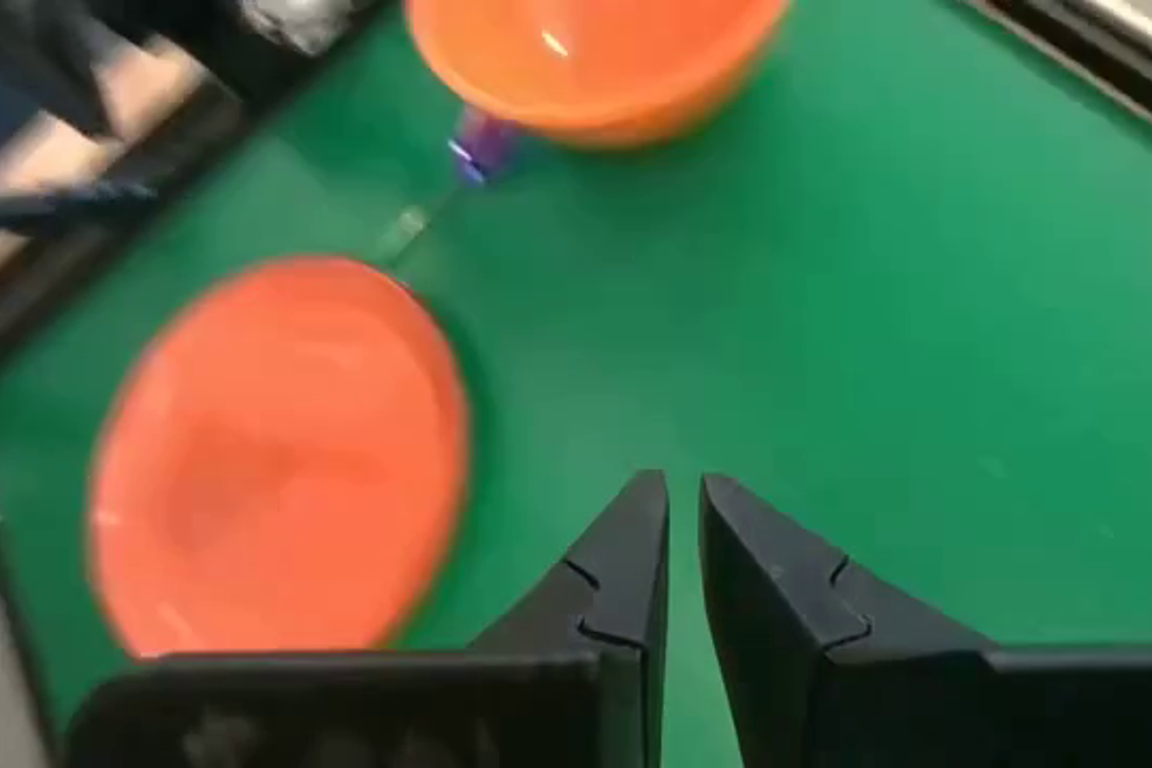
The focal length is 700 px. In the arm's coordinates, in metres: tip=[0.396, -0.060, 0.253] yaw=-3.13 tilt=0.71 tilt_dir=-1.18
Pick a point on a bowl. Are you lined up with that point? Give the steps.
Bowl: pixel (592, 52)
Where the gripper would land if it went straight down: (812, 563)
Error right in the picture ~ -0.108 m
Error up in the picture ~ 0.309 m
Picture right, in the arm's axes = (cos(yaw), sin(yaw)) = (cos(-3.13), sin(-3.13)) = (-1.000, -0.012)
Picture up, in the arm's axes = (-sin(yaw), cos(yaw)) = (0.012, -1.000)
Move = error right * picture right + error up * picture up = -0.108 * (-1.000, -0.012) + 0.309 * (0.012, -1.000) = (0.112, -0.308) m
Goal = tip + move = (0.396, -0.060) + (0.112, -0.308) = (0.508, -0.368) m
Distance to move = sqrt(0.112**2 + (-0.308)**2) = 0.328 m
Lined up (within 0.02 m)? 0.328 >= 0.02, so no
